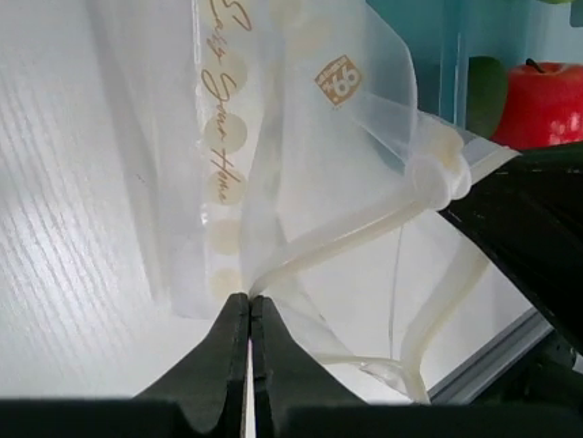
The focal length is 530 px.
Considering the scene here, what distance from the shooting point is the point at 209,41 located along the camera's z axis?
262mm

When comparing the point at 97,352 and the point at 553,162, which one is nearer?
the point at 553,162

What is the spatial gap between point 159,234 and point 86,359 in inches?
2.82

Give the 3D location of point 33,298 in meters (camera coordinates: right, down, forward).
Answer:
(-0.117, 0.036, 0.232)

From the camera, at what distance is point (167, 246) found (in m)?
0.271

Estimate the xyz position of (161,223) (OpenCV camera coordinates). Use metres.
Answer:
(-0.066, 0.002, 0.266)

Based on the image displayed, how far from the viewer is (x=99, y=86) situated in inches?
9.16

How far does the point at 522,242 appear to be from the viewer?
17.3 cm

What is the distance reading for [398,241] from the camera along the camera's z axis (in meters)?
0.393

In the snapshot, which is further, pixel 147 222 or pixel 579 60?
pixel 579 60

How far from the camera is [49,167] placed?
0.225 meters

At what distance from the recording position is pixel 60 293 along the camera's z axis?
0.239 m

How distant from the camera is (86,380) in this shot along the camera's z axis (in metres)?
0.256

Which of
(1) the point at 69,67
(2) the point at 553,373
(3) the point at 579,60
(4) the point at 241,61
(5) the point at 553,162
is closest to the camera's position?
(5) the point at 553,162

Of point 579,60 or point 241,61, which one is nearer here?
point 241,61

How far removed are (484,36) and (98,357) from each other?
34.8 cm

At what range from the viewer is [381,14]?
330mm

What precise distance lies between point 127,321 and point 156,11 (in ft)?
0.494

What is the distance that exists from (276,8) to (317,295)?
7.03 inches

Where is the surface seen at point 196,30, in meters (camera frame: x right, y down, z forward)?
(-0.046, -0.091, 0.256)

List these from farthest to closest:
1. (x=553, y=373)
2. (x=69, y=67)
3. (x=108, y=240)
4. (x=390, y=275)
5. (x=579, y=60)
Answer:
(x=553, y=373) → (x=579, y=60) → (x=390, y=275) → (x=108, y=240) → (x=69, y=67)

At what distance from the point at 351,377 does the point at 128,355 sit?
0.183m

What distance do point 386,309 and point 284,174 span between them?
0.153m
